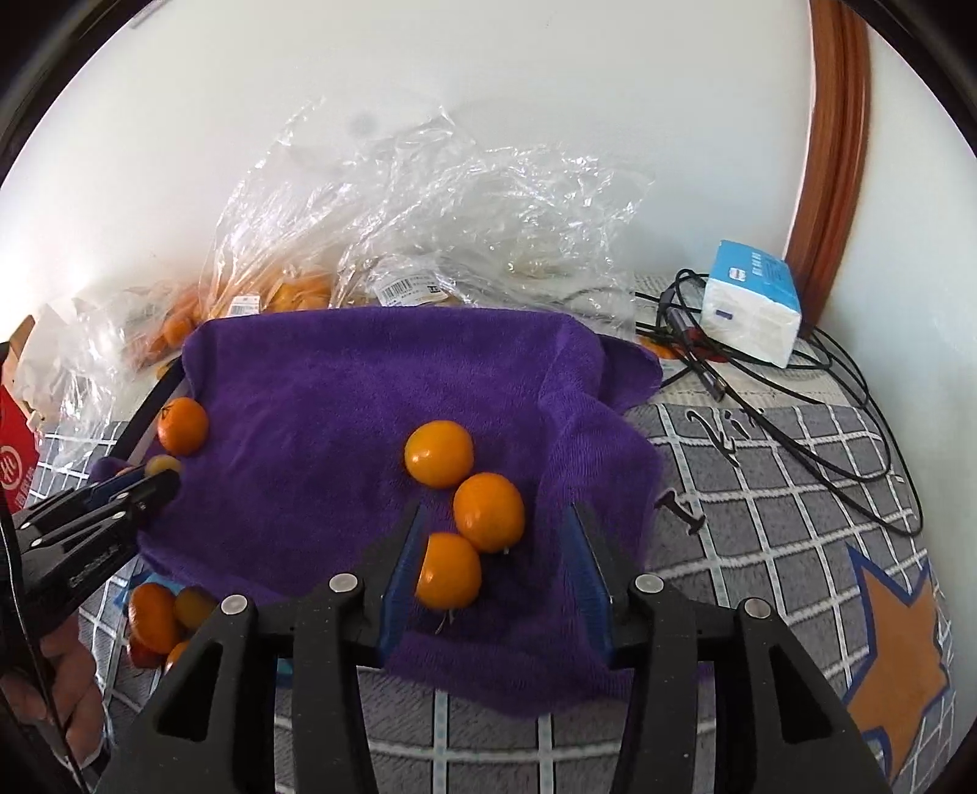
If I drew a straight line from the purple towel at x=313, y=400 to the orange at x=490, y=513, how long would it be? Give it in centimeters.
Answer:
15.8 centimeters
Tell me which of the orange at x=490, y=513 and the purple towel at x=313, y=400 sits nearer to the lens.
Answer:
the orange
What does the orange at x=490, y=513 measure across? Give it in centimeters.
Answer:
3.0 centimeters
